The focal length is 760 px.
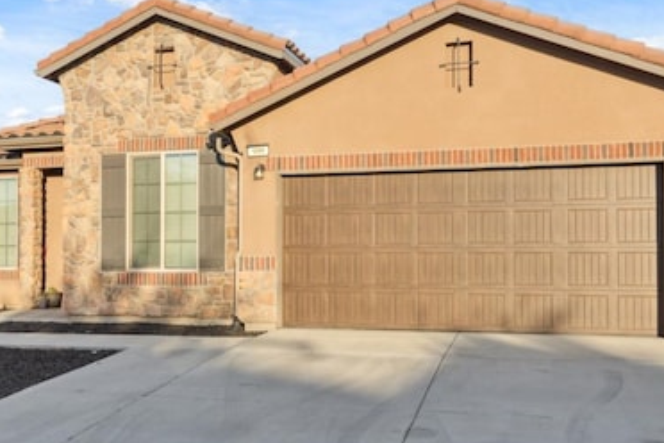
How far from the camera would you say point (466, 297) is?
11041 millimetres

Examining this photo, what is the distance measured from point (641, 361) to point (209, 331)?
6.10 m

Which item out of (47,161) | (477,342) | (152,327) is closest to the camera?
(477,342)

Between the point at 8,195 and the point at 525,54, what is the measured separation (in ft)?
35.1

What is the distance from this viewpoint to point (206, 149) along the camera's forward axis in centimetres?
1264

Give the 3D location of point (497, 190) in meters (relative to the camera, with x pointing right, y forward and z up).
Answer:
(2.33, 10.93, 0.45)

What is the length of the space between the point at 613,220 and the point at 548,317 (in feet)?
5.14

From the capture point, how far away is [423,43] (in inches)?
435

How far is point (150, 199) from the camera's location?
12944 mm

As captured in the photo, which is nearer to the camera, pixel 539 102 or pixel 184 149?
pixel 539 102

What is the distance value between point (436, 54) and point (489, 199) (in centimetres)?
222

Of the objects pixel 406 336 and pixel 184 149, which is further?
pixel 184 149

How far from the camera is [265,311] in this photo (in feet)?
38.4

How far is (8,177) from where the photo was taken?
1532cm

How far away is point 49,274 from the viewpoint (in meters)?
15.3

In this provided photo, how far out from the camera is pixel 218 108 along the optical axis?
12770 mm

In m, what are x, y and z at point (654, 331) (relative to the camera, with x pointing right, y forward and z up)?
(4.24, 10.43, -1.44)

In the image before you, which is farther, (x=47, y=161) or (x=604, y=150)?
(x=47, y=161)

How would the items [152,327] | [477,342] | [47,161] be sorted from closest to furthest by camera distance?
[477,342], [152,327], [47,161]

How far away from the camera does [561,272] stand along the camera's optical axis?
10.7m

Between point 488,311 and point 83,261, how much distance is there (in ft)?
23.5

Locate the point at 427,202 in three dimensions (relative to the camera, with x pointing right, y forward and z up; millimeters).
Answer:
(1383, 11195, 280)

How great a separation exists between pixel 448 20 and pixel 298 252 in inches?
162
